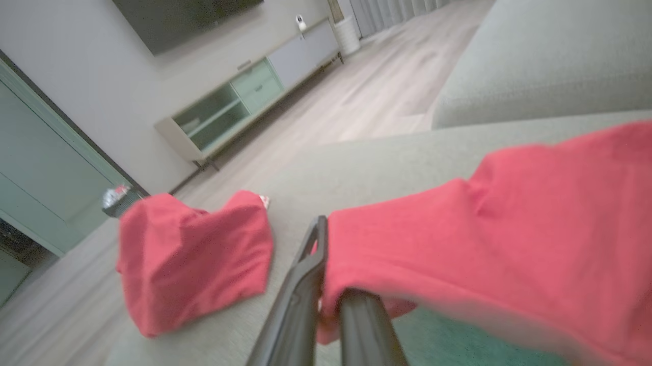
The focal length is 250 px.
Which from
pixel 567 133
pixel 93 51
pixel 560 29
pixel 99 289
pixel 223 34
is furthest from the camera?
pixel 223 34

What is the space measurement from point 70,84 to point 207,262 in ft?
7.25

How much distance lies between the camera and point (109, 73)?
1.69 metres

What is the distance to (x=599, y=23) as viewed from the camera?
0.34 meters

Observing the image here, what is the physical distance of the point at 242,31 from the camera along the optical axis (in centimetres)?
233.0

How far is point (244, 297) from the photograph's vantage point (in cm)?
23.6

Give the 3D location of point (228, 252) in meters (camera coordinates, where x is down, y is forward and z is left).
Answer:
(0.047, 0.237, 0.092)

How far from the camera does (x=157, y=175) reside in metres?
1.98

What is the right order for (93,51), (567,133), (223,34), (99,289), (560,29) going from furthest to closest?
1. (223,34)
2. (93,51)
3. (99,289)
4. (560,29)
5. (567,133)

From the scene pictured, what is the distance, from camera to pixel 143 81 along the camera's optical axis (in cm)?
184.2

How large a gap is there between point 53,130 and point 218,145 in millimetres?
1114

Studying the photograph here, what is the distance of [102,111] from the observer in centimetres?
169.2

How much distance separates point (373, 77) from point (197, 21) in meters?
1.49

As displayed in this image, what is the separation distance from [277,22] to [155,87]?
1.44 meters

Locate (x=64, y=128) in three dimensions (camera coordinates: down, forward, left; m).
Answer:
(-0.509, 1.617, 1.769)

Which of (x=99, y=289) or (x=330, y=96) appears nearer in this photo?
(x=99, y=289)

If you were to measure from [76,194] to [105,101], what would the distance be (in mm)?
767

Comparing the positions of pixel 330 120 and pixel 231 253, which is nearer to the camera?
pixel 231 253

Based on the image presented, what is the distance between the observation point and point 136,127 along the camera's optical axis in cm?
184.7

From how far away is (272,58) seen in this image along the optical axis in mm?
2169

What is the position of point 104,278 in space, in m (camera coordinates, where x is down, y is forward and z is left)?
(0.447, 1.454, 1.324)

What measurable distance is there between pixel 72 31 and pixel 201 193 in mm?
1332

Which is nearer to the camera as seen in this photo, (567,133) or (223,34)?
(567,133)
